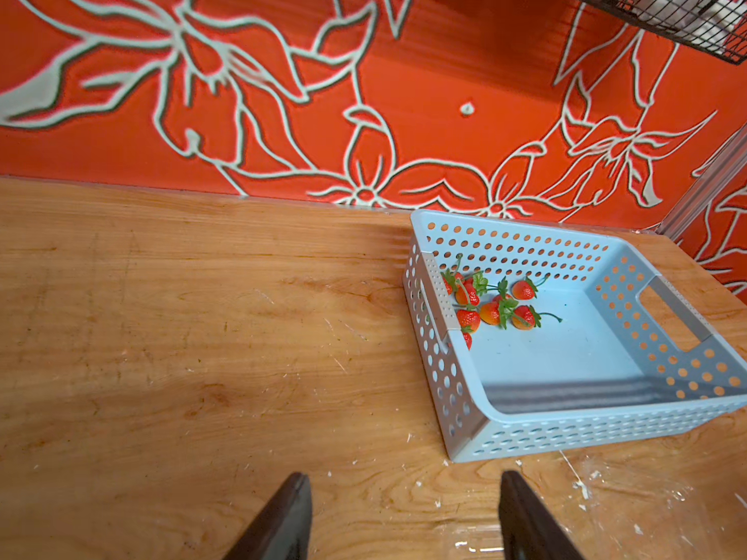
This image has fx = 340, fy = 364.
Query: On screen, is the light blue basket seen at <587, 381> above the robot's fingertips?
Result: Yes.
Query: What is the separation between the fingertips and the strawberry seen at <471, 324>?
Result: I estimate 264 mm.
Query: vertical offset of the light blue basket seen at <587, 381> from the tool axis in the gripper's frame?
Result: Move 149 mm down.
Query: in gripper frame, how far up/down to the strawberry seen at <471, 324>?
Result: Shift 94 mm down.
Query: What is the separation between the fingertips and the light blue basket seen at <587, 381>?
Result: I estimate 326 mm.
